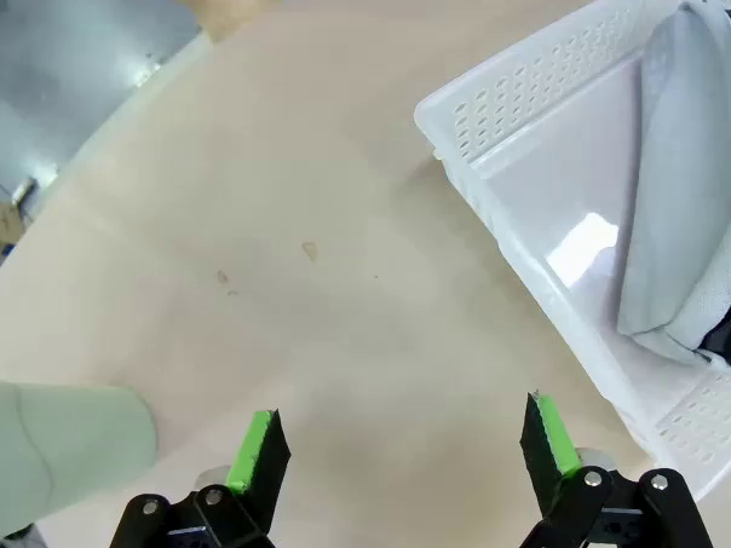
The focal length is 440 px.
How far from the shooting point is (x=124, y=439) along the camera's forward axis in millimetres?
228

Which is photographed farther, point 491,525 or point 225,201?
point 225,201

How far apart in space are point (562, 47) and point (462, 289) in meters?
0.147

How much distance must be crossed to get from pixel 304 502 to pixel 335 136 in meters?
0.231

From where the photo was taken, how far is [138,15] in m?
1.382

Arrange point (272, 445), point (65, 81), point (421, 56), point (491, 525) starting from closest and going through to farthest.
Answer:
point (272, 445), point (491, 525), point (421, 56), point (65, 81)

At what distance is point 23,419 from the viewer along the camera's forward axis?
15.4cm

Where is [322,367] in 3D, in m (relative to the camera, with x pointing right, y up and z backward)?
(-0.025, -0.054, -0.251)

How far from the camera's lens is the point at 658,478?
81 millimetres

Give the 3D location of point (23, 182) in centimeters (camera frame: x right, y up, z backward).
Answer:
(-132.5, 37.5, -130.5)

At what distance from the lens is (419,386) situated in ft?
0.785

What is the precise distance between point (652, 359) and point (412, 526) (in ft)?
0.570

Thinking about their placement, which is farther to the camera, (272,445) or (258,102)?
(258,102)

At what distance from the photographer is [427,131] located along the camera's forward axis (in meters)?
0.185

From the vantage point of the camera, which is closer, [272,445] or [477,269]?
[272,445]

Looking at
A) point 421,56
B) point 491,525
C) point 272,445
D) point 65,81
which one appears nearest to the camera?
point 272,445

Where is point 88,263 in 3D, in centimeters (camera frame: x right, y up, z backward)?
(-21.7, 1.1, -29.7)

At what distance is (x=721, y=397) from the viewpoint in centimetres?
18.0

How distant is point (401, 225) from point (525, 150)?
0.295ft

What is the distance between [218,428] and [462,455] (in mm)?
153

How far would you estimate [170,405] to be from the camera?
0.873 ft

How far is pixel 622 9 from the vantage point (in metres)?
0.186

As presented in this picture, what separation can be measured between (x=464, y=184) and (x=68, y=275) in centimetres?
31.0
